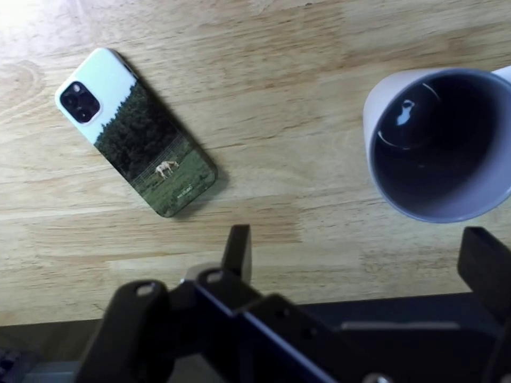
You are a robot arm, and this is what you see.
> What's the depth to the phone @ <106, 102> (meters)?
I'd estimate 0.339m.
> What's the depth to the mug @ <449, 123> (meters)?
I'd estimate 0.308m.
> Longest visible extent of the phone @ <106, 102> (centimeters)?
Estimated 14.8cm.
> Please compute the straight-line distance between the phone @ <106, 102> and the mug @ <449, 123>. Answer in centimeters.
I'd say 28.7cm.
